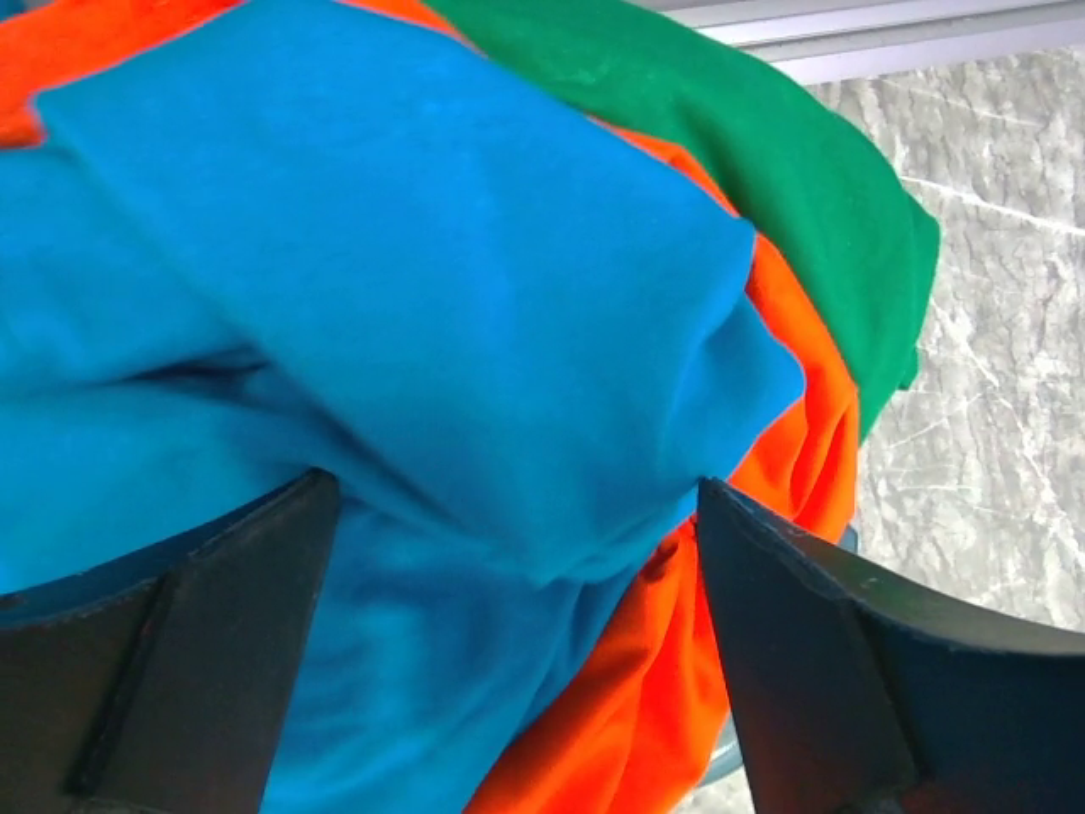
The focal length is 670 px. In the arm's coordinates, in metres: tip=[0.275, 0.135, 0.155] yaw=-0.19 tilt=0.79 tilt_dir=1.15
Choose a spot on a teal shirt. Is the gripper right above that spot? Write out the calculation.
Teal shirt: pixel (392, 289)
Spot straight below the gripper: (513, 490)
Gap right in the image ≈ -0.027 m
Gap up in the image ≈ 0.043 m
Image right, in the arm's axes = (cos(yaw), sin(yaw)) = (cos(-0.19), sin(-0.19)) = (0.982, -0.189)
Image up, in the arm's axes = (-sin(yaw), cos(yaw)) = (0.189, 0.982)
Move = gap right × image right + gap up × image up = -0.027 × (0.982, -0.189) + 0.043 × (0.189, 0.982) = (-0.018, 0.047) m
New position = tip + move = (0.275, 0.135) + (-0.018, 0.047) = (0.257, 0.182) m
Length of the move = √((-0.018)² + 0.047²) = 0.050 m
Lined up (within 0.02 m)? 0.050 ≥ 0.02, so no
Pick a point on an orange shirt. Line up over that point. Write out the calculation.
Orange shirt: pixel (678, 677)
Spot straight below the gripper: (513, 490)
Gap right in the image ≈ 0.063 m
Gap up in the image ≈ -0.075 m
Image right, in the arm's axes = (cos(yaw), sin(yaw)) = (cos(-0.19), sin(-0.19)) = (0.982, -0.189)
Image up, in the arm's axes = (-sin(yaw), cos(yaw)) = (0.189, 0.982)
Move = gap right × image right + gap up × image up = 0.063 × (0.982, -0.189) + (-0.075) × (0.189, 0.982) = (0.048, -0.086) m
New position = tip + move = (0.275, 0.135) + (0.048, -0.086) = (0.323, 0.049) m
Length of the move = √(0.048² + (-0.086)²) = 0.098 m
Lined up already (within 0.02 m)? 0.098 ≥ 0.02, so no
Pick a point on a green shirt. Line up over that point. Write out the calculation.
Green shirt: pixel (745, 170)
Spot straight below the gripper: (513, 490)
Gap right in the image ≈ 0.064 m
Gap up in the image ≈ 0.077 m
Image right, in the arm's axes = (cos(yaw), sin(yaw)) = (cos(-0.19), sin(-0.19)) = (0.982, -0.189)
Image up, in the arm's axes = (-sin(yaw), cos(yaw)) = (0.189, 0.982)
Move = gap right × image right + gap up × image up = 0.064 × (0.982, -0.189) + 0.077 × (0.189, 0.982) = (0.077, 0.064) m
New position = tip + move = (0.275, 0.135) + (0.077, 0.064) = (0.352, 0.199) m
Length of the move = √(0.077² + 0.064²) = 0.100 m
Lined up already (within 0.02 m)? 0.100 ≥ 0.02, so no
